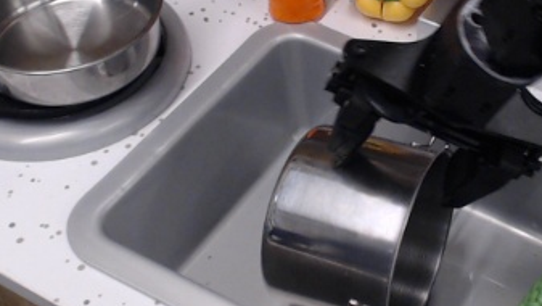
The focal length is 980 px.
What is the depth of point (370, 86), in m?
0.404
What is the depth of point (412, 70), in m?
0.403
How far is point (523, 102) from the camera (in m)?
0.418
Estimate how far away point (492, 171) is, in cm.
42.1
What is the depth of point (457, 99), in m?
0.390
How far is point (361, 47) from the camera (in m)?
0.398
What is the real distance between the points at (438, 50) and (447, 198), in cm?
8.0
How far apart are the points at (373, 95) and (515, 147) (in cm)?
6.5
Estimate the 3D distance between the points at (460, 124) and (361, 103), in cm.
4.2
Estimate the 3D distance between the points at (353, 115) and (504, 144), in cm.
6.7
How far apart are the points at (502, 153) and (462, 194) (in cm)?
3.4
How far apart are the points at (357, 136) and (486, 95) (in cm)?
6.5
